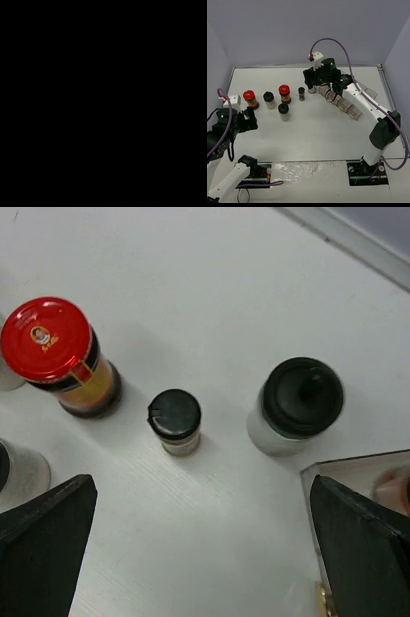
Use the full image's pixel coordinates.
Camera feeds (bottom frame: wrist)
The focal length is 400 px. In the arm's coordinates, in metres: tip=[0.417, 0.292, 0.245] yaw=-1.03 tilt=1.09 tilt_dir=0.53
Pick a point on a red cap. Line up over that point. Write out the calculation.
Red cap: at (55, 353)
Where the gripper would land: (201, 504)
Gap right in the image: about -0.103 m
Gap up in the image: about 0.100 m
Image right, in the arm's axes = (cos(yaw), sin(yaw)) = (cos(-1.03), sin(-1.03)) = (0.515, -0.857)
Image up, in the arm's axes = (-sin(yaw), cos(yaw)) = (0.857, 0.515)
Move = gap right * image right + gap up * image up = -0.103 * (0.515, -0.857) + 0.100 * (0.857, 0.515) = (0.033, 0.140) m
Goal = tip + move = (0.417, 0.292) + (0.033, 0.140) = (0.450, 0.432) m
Length of the move = sqrt(0.033^2 + 0.140^2) = 0.144 m
Lined up before moving (within 0.02 m)? 0.144 >= 0.02, so no
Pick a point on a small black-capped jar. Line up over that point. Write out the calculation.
Small black-capped jar: at (175, 421)
Where the gripper would land: (201, 504)
Gap right in the image: about -0.019 m
Gap up in the image: about 0.058 m
Image right, in the arm's axes = (cos(yaw), sin(yaw)) = (cos(-1.03), sin(-1.03)) = (0.515, -0.857)
Image up, in the arm's axes = (-sin(yaw), cos(yaw)) = (0.857, 0.515)
Move = gap right * image right + gap up * image up = -0.019 * (0.515, -0.857) + 0.058 * (0.857, 0.515) = (0.040, 0.046) m
Goal = tip + move = (0.417, 0.292) + (0.040, 0.046) = (0.457, 0.338) m
Length of the move = sqrt(0.040^2 + 0.046^2) = 0.061 m
Lined up before moving (within 0.02 m)? 0.061 >= 0.02, so no
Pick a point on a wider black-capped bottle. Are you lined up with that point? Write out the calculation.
Wider black-capped bottle: at (296, 402)
Where the gripper would land: (201, 504)
Gap right in the image: about 0.072 m
Gap up in the image: about 0.071 m
Image right, in the arm's axes = (cos(yaw), sin(yaw)) = (cos(-1.03), sin(-1.03)) = (0.515, -0.857)
Image up, in the arm's axes = (-sin(yaw), cos(yaw)) = (0.857, 0.515)
Move = gap right * image right + gap up * image up = 0.072 * (0.515, -0.857) + 0.071 * (0.857, 0.515) = (0.098, -0.025) m
Goal = tip + move = (0.417, 0.292) + (0.098, -0.025) = (0.515, 0.267) m
Length of the move = sqrt(0.098^2 + (-0.025)^2) = 0.101 m
Lined up (within 0.02 m)? 0.101 >= 0.02, so no
